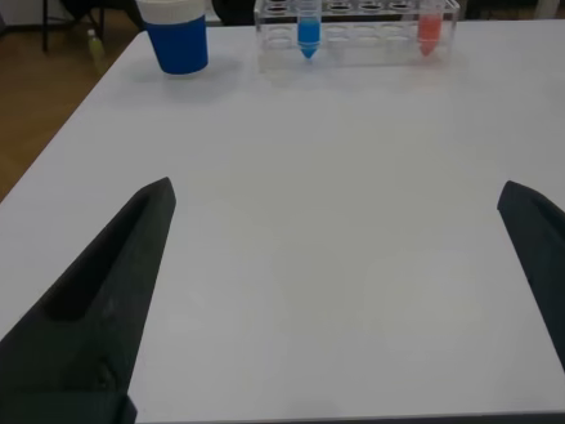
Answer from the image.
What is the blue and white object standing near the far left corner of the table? It looks like a cup.
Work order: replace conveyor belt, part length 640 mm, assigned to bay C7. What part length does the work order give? 640 mm
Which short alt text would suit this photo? Two dark gripper fingers reach over a white table with a cup and a rack of tubes at the far side.
Give me the range from the camera to the blue tube seen at (308, 27). (Unit: inches) Number only. 19.1
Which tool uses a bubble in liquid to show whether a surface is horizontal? A spirit level
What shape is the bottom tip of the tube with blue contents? A pointed cone
